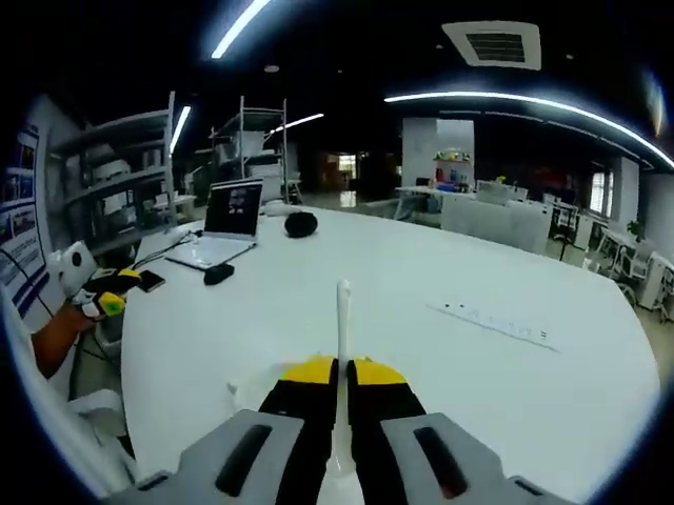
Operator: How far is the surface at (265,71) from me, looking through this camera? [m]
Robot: Roughly 2.223 m
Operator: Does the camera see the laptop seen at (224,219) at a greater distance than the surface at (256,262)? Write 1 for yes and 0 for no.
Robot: 1
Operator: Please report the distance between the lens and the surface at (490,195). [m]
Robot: Roughly 2.239 m
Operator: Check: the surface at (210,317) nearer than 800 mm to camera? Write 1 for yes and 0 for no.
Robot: 1
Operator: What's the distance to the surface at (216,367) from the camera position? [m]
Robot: Roughly 0.265 m
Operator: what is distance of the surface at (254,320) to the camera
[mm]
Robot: Roughly 383 mm
